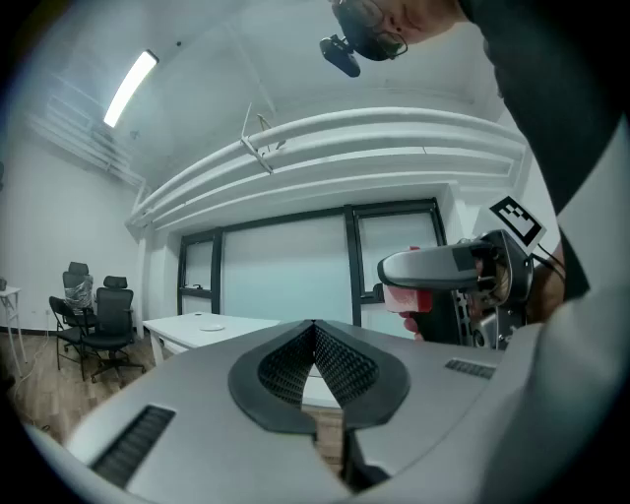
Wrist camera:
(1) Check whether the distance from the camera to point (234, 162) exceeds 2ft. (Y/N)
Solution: Y.
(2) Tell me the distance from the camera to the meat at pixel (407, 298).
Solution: Approx. 0.4ft.
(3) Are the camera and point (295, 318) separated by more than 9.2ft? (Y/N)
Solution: N.
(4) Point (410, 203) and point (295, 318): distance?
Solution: Approx. 5.5ft.
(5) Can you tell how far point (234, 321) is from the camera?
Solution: Approx. 3.5ft.
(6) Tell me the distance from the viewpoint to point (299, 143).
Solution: Approx. 3.3ft.
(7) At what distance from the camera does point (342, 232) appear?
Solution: Approx. 4.9ft.
